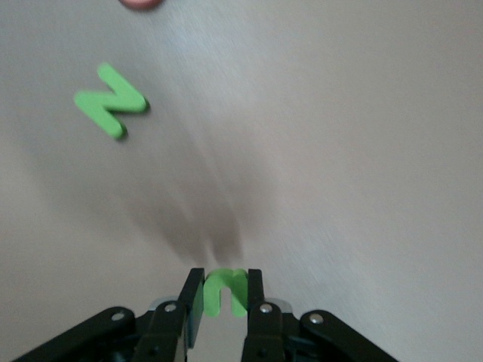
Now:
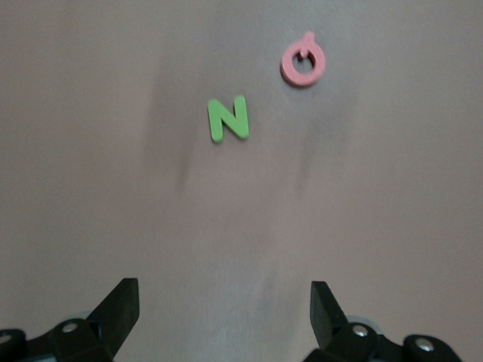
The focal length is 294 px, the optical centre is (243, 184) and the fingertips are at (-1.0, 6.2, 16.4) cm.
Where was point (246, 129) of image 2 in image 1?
[139, 97]
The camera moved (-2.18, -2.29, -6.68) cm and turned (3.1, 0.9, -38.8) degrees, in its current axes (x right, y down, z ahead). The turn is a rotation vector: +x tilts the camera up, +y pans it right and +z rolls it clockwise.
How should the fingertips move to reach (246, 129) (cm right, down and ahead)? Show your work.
In image 1: (139, 97)
Lens distortion: small
Without the rotation = (139, 97) rotated by (-3.1, -0.9, 38.8) degrees = (208, 66)
Disparity in y = 66 − 129 = -63 px
Pixels from centre = 66 − 184 = -118 px
Depth = (focal length × move down − pixels from centre × move ahead) / disparity = (294 × (-2.29) − (-118) × (-6.68)) / (-63) = (-673.26 − 788.24) / (-63) = -1461.5 / (-63) = 23.2 cm
Right of the camera = (x − centre x) × depth / focal length = (246 − 243) × 23.2 / 294 = 0.2 cm
Down from the camera = (y − centre y) × depth / focal length = (129 − 184) × 23.2 / 294 = -4.3 cm
From the fingertips = (right, down, depth) − fingertips = (0.2, -4.3, 23.2) − (-1.0, 6.2, 16.4) = (1.2, -10.5, 6.8) cm
Would the fingertips close on that exact spot? no
